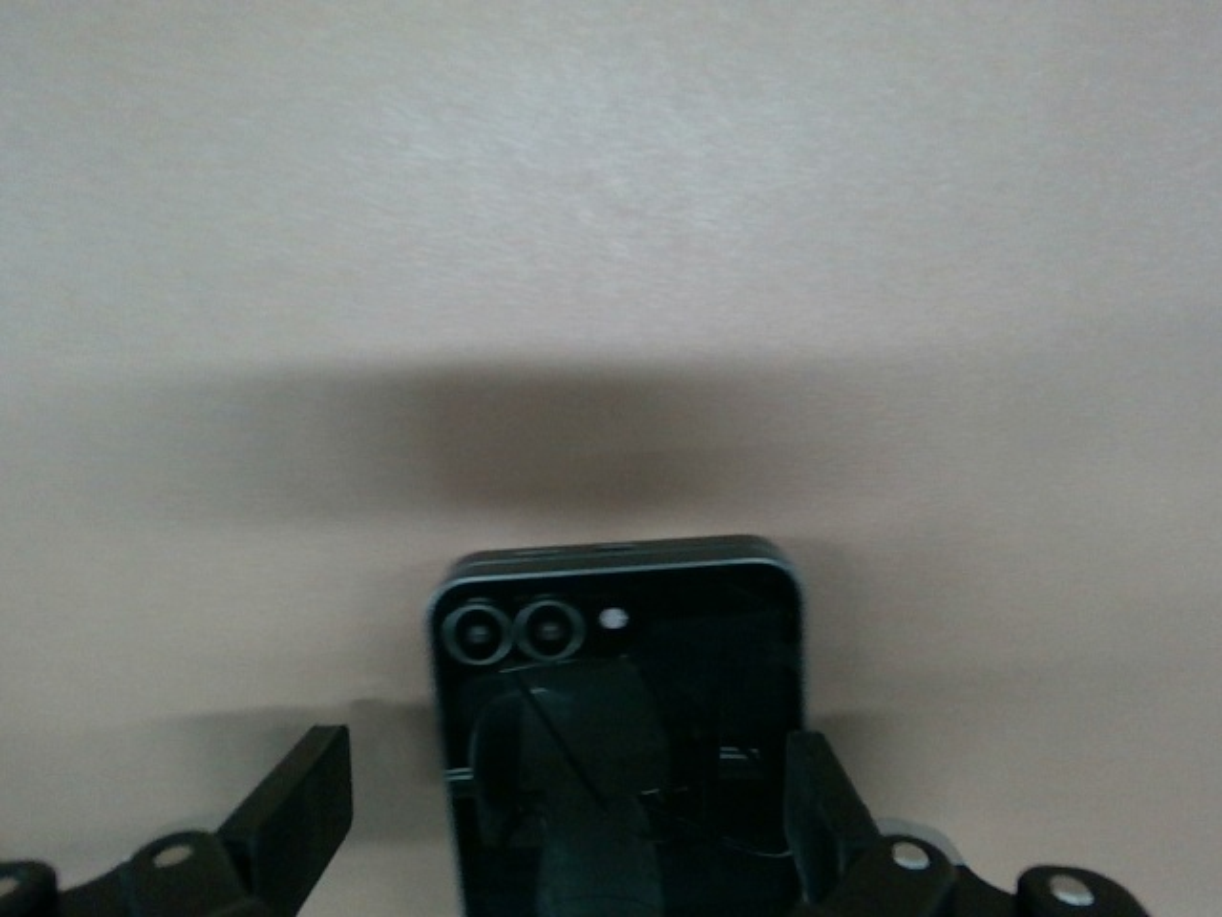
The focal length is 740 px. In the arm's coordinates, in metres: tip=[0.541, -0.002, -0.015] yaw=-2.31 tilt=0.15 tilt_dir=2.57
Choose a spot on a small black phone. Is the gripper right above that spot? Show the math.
Small black phone: at (621, 717)
Going straight down, the gripper lands at: (570, 746)
Offset right in the image ~ 0.012 m
Offset up in the image ~ 0.020 m
Image right, in the arm's axes = (cos(yaw), sin(yaw)) = (cos(-2.31), sin(-2.31)) = (-0.674, -0.739)
Image up, in the arm's axes = (-sin(yaw), cos(yaw)) = (0.739, -0.674)
Move = offset right * image right + offset up * image up = 0.012 * (-0.674, -0.739) + 0.020 * (0.739, -0.674) = (0.007, -0.022) m
New position = tip + move = (0.541, -0.002) + (0.007, -0.022) = (0.548, -0.024) m
Distance to move = sqrt(0.007**2 + (-0.022)**2) = 0.023 m
Lined up (within 0.02 m)? 0.023 >= 0.02, so no
